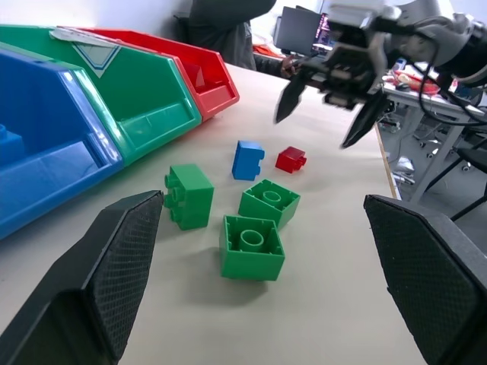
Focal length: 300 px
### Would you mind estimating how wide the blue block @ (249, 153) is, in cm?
Approx. 2.2 centimetres

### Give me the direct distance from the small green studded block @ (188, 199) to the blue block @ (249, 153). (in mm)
Approx. 92 millimetres

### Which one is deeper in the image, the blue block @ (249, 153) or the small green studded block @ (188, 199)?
The blue block

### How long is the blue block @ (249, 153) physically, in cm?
Approx. 3.4 centimetres

